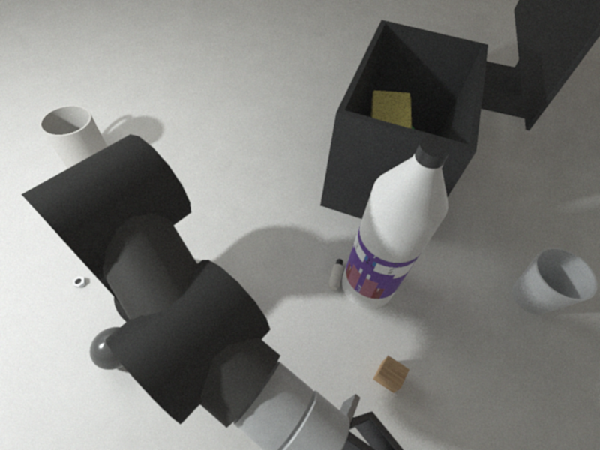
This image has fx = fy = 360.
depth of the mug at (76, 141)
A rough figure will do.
Around 63 cm.
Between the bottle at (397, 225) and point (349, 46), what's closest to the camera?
The bottle at (397, 225).
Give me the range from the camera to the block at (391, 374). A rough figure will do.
Around 49 cm.
